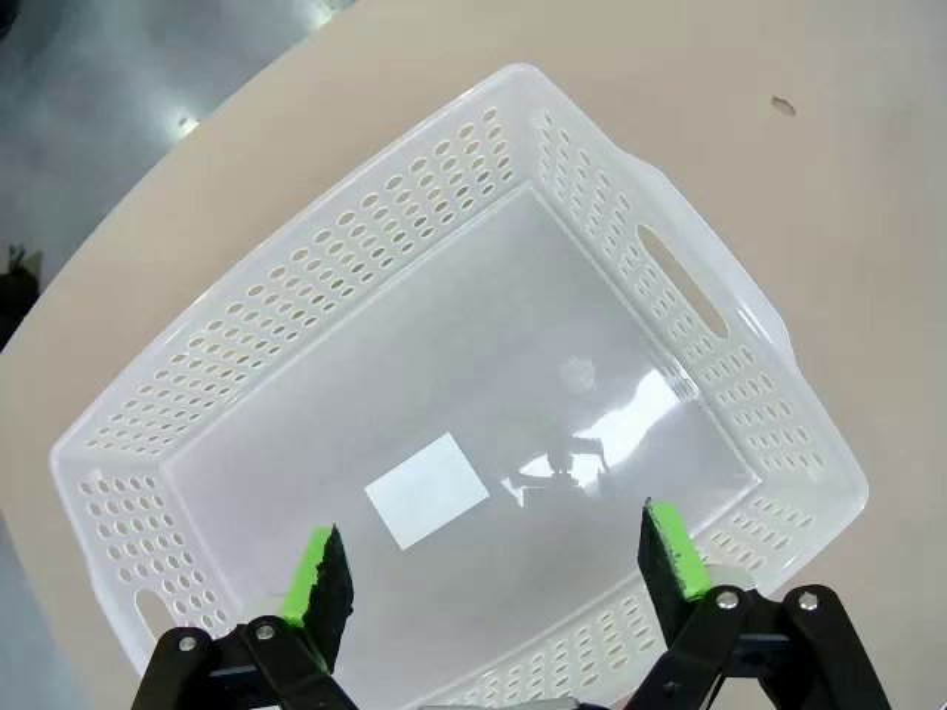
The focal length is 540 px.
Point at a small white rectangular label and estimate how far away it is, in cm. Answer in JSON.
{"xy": [426, 496], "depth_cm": 24.5}
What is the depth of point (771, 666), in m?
0.08
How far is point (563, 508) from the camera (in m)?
0.23
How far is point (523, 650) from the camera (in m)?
0.23
